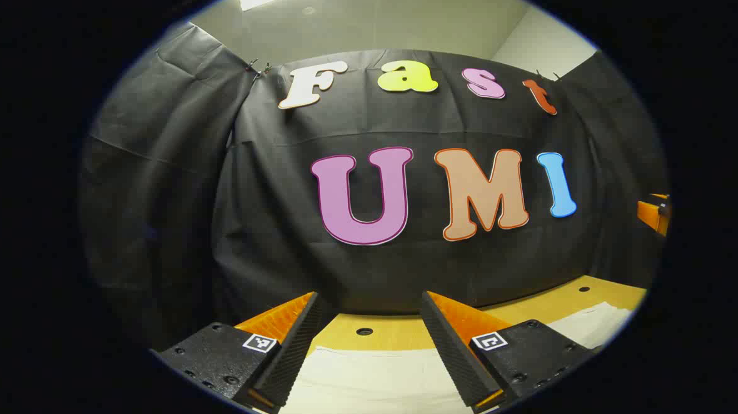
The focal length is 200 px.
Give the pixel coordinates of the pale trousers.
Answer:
(372, 384)

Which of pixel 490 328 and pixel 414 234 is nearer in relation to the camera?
pixel 490 328

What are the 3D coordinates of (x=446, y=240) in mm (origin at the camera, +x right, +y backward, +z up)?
(219, -532, -107)

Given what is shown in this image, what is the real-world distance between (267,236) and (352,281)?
332 millimetres

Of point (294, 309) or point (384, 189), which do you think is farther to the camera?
point (384, 189)

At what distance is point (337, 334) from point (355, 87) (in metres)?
0.928

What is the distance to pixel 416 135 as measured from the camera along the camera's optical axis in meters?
0.541

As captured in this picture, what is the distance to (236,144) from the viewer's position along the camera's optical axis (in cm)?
62.6

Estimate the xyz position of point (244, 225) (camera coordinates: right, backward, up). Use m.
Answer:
(-0.454, -0.625, -0.075)

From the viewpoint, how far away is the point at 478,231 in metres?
0.513

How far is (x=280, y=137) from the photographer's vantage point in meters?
0.611

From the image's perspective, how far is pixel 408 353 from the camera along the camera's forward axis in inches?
14.34

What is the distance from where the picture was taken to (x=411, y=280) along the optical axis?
1.825 feet

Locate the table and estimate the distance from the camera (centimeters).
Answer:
(403, 331), 50.0 centimeters

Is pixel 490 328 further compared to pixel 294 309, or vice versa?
pixel 294 309

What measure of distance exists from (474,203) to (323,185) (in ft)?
1.456

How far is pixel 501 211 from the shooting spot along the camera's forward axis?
0.499 meters

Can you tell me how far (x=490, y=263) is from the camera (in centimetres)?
51.3

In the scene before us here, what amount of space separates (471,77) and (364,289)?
3.093ft
